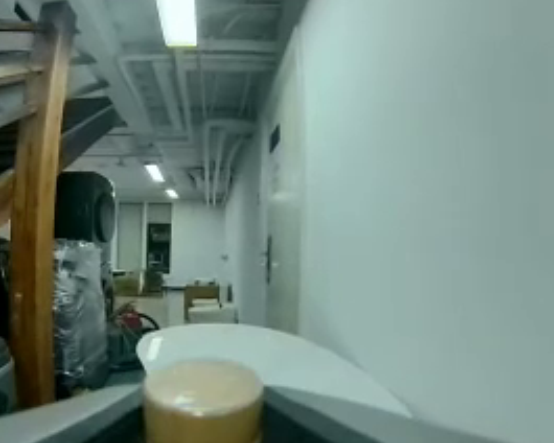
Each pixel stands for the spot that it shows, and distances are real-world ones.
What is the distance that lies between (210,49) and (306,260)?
116.2 cm

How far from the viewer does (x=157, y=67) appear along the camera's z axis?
64.94 inches

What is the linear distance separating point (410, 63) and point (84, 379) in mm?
1819

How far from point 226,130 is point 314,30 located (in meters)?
1.53

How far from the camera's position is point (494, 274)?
37.8cm

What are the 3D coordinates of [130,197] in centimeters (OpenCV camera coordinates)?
(-174.5, -30.3, 350.8)

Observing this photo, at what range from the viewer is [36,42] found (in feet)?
3.14

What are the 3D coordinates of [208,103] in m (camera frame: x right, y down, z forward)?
(-0.504, -0.913, 2.301)

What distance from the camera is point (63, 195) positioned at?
1.90m

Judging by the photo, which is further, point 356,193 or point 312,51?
point 312,51

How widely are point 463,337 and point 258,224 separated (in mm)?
1808

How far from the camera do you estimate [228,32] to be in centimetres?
164.6

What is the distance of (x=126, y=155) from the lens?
2.88 meters

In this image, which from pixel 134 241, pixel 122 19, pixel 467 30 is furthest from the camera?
pixel 134 241

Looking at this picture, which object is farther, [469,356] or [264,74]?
[264,74]

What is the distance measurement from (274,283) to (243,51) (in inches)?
49.85

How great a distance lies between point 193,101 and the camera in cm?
223.8

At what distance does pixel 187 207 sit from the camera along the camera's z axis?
12.875 feet

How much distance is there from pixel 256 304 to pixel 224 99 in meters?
1.54

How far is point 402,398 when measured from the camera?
542mm

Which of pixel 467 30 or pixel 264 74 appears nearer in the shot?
pixel 467 30

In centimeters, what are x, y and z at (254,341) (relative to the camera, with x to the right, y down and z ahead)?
(-6.2, 36.6, 92.5)

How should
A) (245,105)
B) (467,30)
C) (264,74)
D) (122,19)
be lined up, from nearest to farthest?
(467,30) → (122,19) → (264,74) → (245,105)
